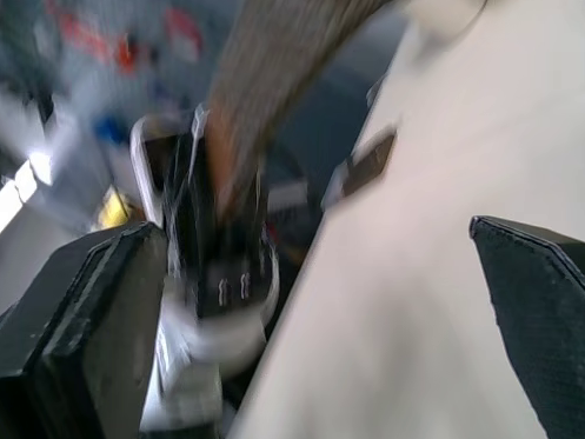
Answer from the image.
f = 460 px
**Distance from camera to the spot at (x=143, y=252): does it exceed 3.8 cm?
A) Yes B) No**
A

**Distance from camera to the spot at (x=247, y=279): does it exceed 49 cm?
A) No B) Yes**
A

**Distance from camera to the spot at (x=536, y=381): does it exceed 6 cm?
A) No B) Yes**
B

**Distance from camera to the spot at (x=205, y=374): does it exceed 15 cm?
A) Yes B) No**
A

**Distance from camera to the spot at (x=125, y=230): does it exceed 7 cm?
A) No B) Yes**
B

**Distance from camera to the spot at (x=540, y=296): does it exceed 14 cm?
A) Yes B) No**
B

